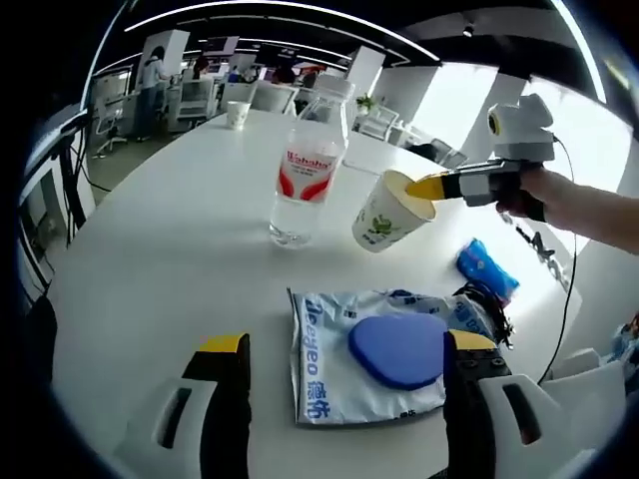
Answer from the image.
In terms of depth, which comes first from the camera: the paper cup @ x=391, y=214 or the bottle? Answer: the bottle
The paper cup @ x=391, y=214 — how wide is it in reality, in cm? Answer: around 7.8 cm
